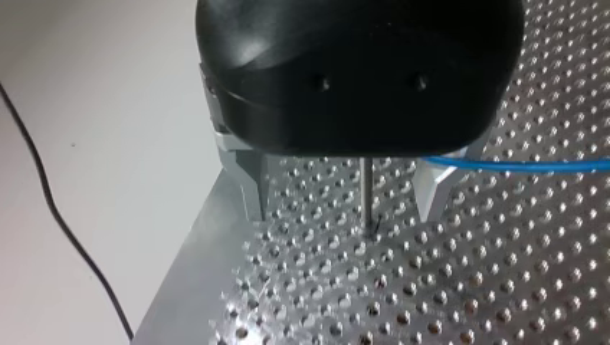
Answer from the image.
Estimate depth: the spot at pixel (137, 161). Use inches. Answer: About 51 in.
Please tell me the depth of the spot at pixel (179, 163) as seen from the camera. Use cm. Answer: 129 cm or so.
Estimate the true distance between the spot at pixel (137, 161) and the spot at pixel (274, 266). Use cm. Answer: My estimate is 111 cm.
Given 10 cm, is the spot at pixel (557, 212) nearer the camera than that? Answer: No
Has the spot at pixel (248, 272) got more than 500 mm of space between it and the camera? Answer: No
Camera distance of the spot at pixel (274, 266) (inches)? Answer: 13 in.
